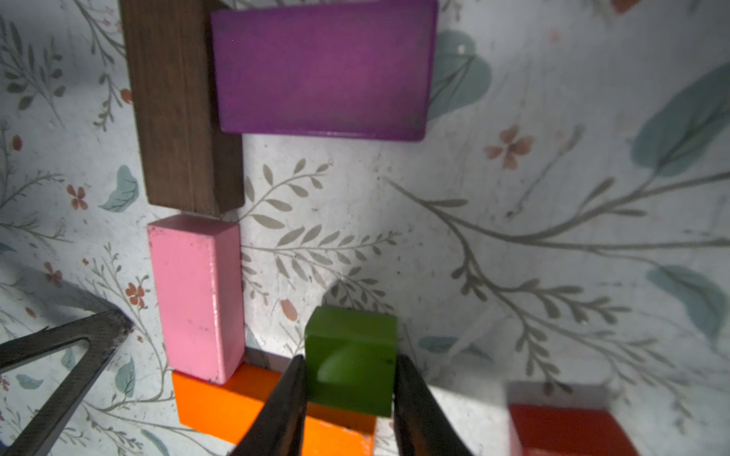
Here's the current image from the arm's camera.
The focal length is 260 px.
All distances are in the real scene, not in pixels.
Distance between the spot at pixel (602, 308) and the spot at pixel (158, 437) please

22.6 cm

need distance the spot at pixel (589, 52) to the spot at pixel (534, 72)

1.2 cm

Depth of the spot at pixel (551, 125) from the viewer?

6.7 cm

Along the viewing direction, how far away is the spot at pixel (534, 72)?

6.6 cm

Give the 3D distance separating the spot at pixel (177, 49) and the spot at pixel (551, 125).

10.5 cm

I want to know how far the spot at pixel (589, 52) is from the camera.

6.2 cm

Say the depth of the spot at pixel (354, 395).

8.5 cm

